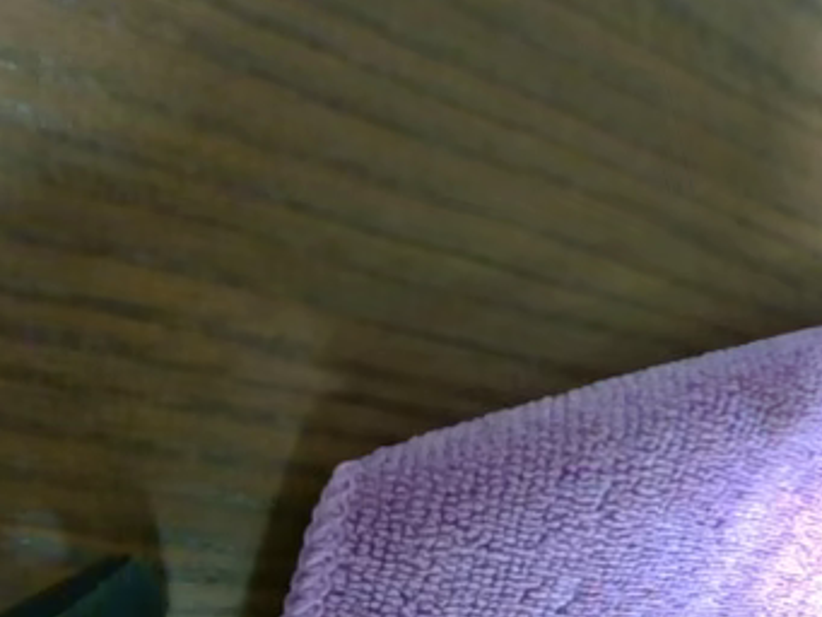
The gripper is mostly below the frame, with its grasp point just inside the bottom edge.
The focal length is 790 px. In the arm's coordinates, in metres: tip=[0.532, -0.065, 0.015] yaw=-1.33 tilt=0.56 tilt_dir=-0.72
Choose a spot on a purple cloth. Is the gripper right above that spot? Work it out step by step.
Purple cloth: at (594, 570)
Spot straight below the gripper: (473, 568)
Error right in the image: about 0.020 m
Error up in the image: about -0.004 m
Image right, in the arm's axes = (cos(yaw), sin(yaw)) = (cos(-1.33), sin(-1.33)) = (0.238, -0.971)
Image up, in the arm's axes = (-sin(yaw), cos(yaw)) = (0.971, 0.238)
Move = error right * image right + error up * image up = 0.020 * (0.238, -0.971) + (-0.004) * (0.971, 0.238) = (0.001, -0.020) m
Target = tip + move = (0.532, -0.065) + (0.001, -0.020) = (0.533, -0.085) m
Distance to move = sqrt(0.001^2 + (-0.020)^2) = 0.02002 m
Lined up (within 0.02 m)? 0.02002 >= 0.02, so no
